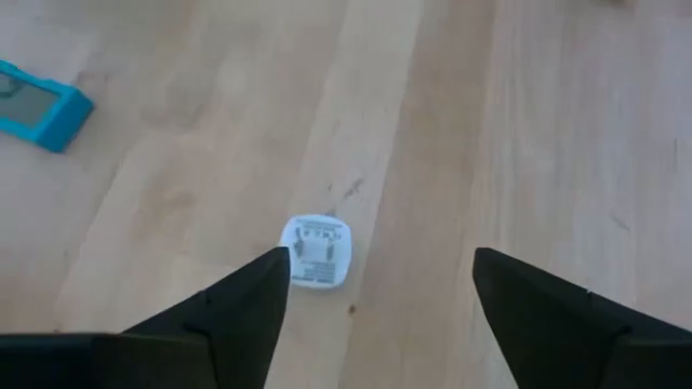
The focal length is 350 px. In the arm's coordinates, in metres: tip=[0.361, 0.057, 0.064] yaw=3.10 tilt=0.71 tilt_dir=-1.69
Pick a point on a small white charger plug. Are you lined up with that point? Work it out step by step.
Small white charger plug: at (316, 251)
Going straight down, the gripper lands at: (362, 283)
Gap right in the picture ≈ -0.021 m
Gap up in the picture ≈ 0.009 m
Picture right, in the arm's axes = (cos(yaw), sin(yaw)) = (cos(3.10), sin(3.10)) = (-0.999, 0.042)
Picture up, in the arm's axes = (-sin(yaw), cos(yaw)) = (-0.042, -0.999)
Move = gap right × picture right + gap up × picture up = -0.021 × (-0.999, 0.042) + 0.009 × (-0.042, -0.999) = (0.021, -0.010) m
Target = tip + move = (0.361, 0.057) + (0.021, -0.010) = (0.382, 0.047) m
Length of the move = √(0.021² + (-0.010)²) = 0.023 m
Lined up (within 0.02 m)? 0.023 ≥ 0.02, so no
